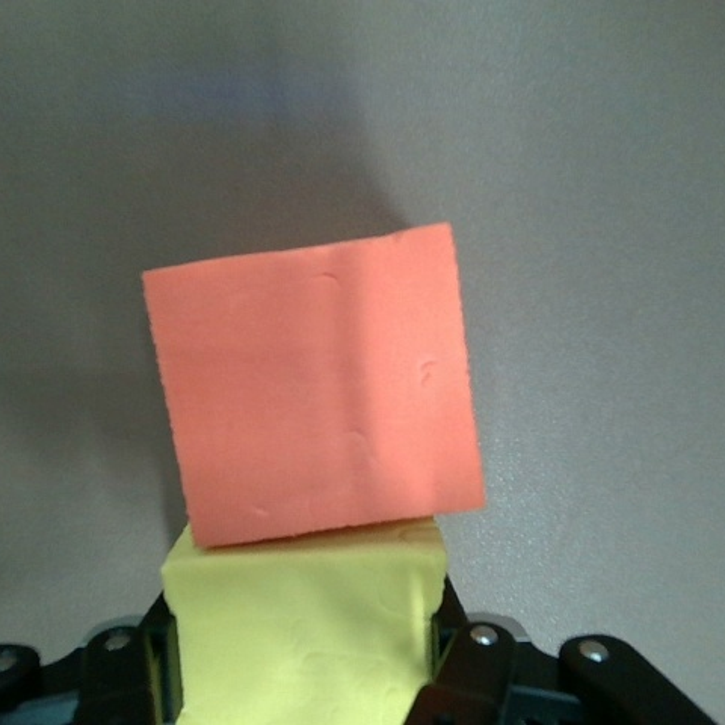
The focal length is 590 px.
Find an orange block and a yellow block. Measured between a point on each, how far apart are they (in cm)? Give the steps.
Orange block: at (313, 363), depth: about 11.8 cm
Yellow block: at (307, 627), depth: about 12.2 cm
Difference in the image plane: about 5.6 cm
Depth difference = 12.2 - 11.8 = 0.4 cm
Total distance = sqrt(difference in the image plane^2 + depth difference^2) = sqrt(5.6^2 + 0.4^2) = 5.6 cm
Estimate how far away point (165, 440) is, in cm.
18.1
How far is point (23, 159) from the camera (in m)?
0.174
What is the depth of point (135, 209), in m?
0.175
